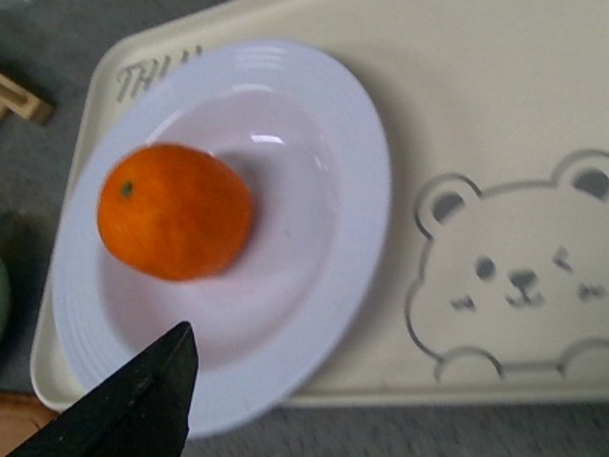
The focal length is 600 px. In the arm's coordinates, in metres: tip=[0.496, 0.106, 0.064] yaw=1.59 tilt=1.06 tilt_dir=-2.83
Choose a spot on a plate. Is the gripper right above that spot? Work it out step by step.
Plate: at (275, 107)
Where the gripper would land: (592, 436)
Offset right in the picture: about -0.151 m
Offset up in the picture: about 0.186 m
Picture right, in the arm's axes = (cos(yaw), sin(yaw)) = (cos(1.59), sin(1.59)) = (-0.019, 1.000)
Picture up, in the arm's axes = (-sin(yaw), cos(yaw)) = (-1.000, -0.019)
Move = offset right * picture right + offset up * picture up = -0.151 * (-0.019, 1.000) + 0.186 * (-1.000, -0.019) = (-0.183, -0.155) m
Goal = tip + move = (0.496, 0.106) + (-0.183, -0.155) = (0.313, -0.049) m
Length of the move = sqrt((-0.183)^2 + (-0.155)^2) = 0.240 m
Lined up (within 0.02 m)? 0.240 >= 0.02, so no
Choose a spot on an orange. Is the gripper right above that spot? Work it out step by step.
Orange: at (175, 211)
Where the gripper would land: (592, 436)
Offset right in the picture: about -0.172 m
Offset up in the picture: about 0.102 m
Picture right, in the arm's axes = (cos(yaw), sin(yaw)) = (cos(1.59), sin(1.59)) = (-0.019, 1.000)
Picture up, in the arm's axes = (-sin(yaw), cos(yaw)) = (-1.000, -0.019)
Move = offset right * picture right + offset up * picture up = -0.172 * (-0.019, 1.000) + 0.102 * (-1.000, -0.019) = (-0.099, -0.174) m
Goal = tip + move = (0.496, 0.106) + (-0.099, -0.174) = (0.397, -0.068) m
Length of the move = sqrt((-0.099)^2 + (-0.174)^2) = 0.200 m
Lined up (within 0.02 m)? 0.200 >= 0.02, so no
